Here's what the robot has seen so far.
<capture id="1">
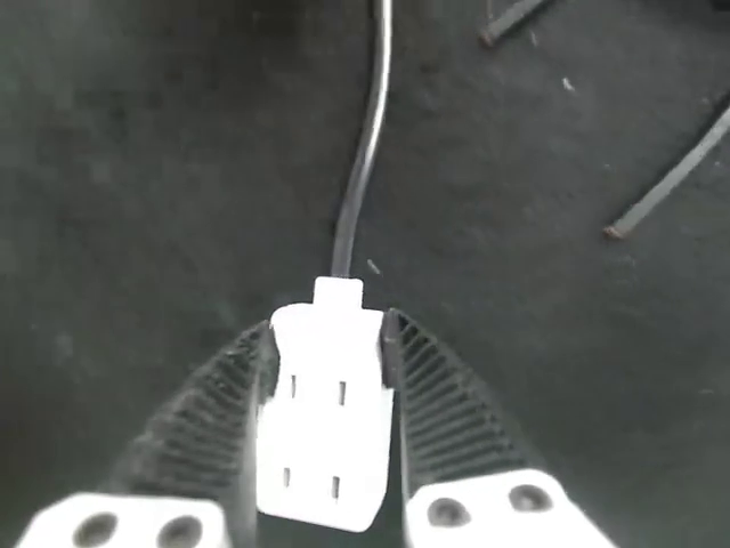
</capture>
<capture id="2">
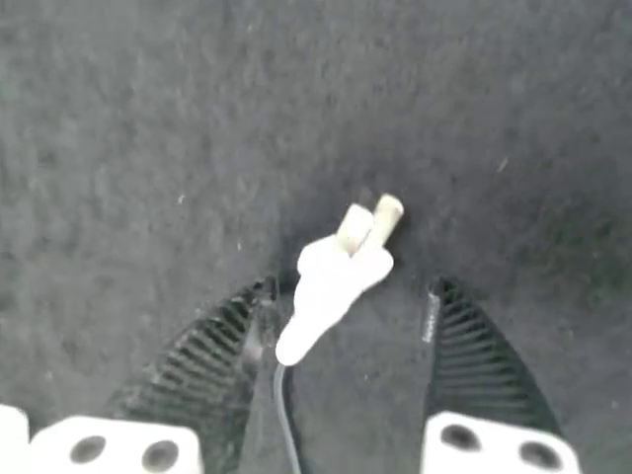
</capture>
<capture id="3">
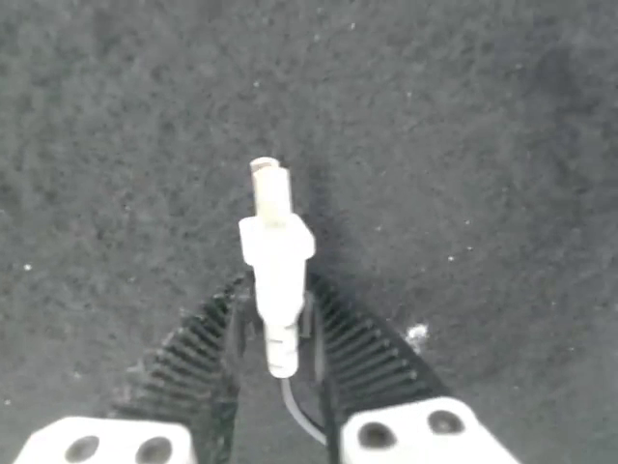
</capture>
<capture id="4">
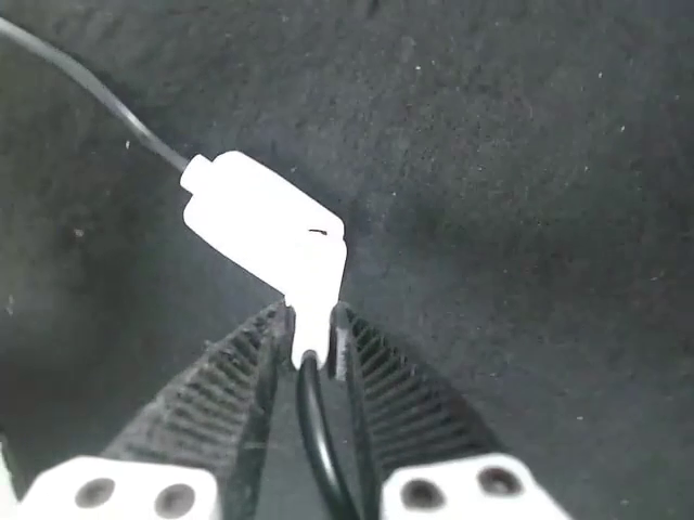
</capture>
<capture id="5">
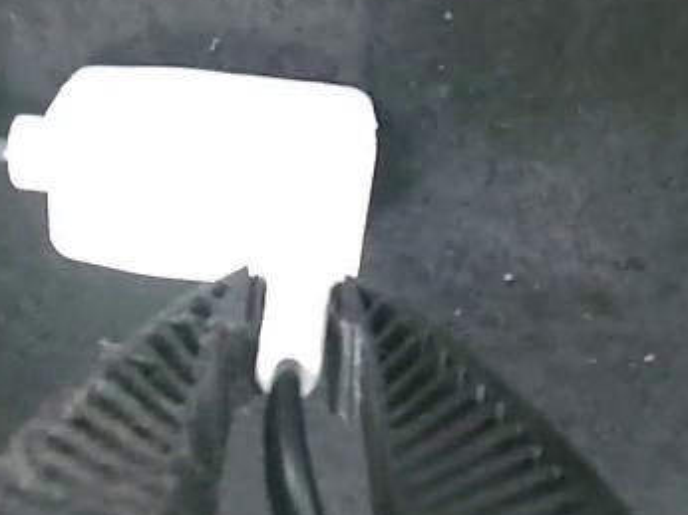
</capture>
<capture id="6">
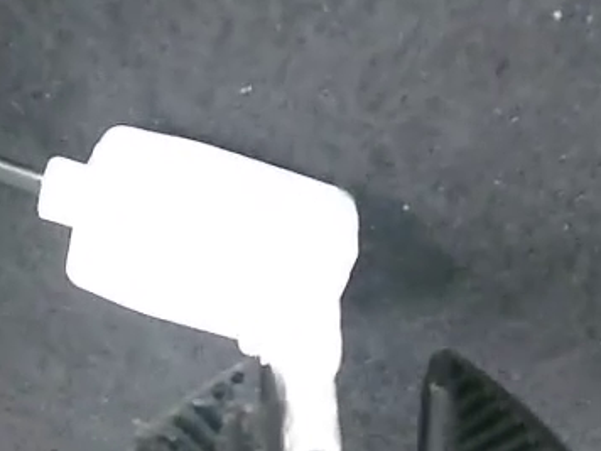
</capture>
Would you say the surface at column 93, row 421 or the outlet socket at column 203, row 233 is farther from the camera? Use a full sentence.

Of the surface at column 93, row 421 and the outlet socket at column 203, row 233, the one farther from the camera is the surface at column 93, row 421.

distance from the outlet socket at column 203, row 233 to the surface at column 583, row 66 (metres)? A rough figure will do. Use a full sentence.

The segment joining the outlet socket at column 203, row 233 and the surface at column 583, row 66 has a length of 0.07m.

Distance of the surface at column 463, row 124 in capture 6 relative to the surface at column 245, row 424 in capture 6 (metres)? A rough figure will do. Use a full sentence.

The surface at column 245, row 424 in capture 6 and the surface at column 463, row 124 in capture 6 sit about 0.07m from each other.

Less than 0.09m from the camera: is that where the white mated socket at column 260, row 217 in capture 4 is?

no

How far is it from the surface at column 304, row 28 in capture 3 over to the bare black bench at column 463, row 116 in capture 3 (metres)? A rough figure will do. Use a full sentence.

Between the surface at column 304, row 28 in capture 3 and the bare black bench at column 463, row 116 in capture 3, the distance is 0.04m.

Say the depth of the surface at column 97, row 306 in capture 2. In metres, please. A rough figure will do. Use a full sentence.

The z-distance from the camera to the surface at column 97, row 306 in capture 2 is 0.13m.

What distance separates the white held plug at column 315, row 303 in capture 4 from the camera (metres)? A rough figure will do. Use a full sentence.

Relative to the camera, the white held plug at column 315, row 303 in capture 4 sits at a depth of 0.14m.

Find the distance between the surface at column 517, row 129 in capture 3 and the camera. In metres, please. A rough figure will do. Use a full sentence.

The distance from the camera to the surface at column 517, row 129 in capture 3 is 0.11m.

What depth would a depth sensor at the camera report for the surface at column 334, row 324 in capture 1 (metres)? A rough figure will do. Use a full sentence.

The surface at column 334, row 324 in capture 1 lies at roughly 0.12m from the camera.

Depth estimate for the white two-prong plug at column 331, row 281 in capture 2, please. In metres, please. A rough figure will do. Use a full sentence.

The distance from the camera to the white two-prong plug at column 331, row 281 in capture 2 comes out to 0.11m.

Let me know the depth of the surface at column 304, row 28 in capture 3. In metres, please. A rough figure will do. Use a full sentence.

The depth at the surface at column 304, row 28 in capture 3 is 0.09m.

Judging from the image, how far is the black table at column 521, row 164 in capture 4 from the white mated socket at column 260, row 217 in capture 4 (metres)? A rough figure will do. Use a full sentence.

The distance from the black table at column 521, row 164 in capture 4 to the white mated socket at column 260, row 217 in capture 4 is 0.09m.

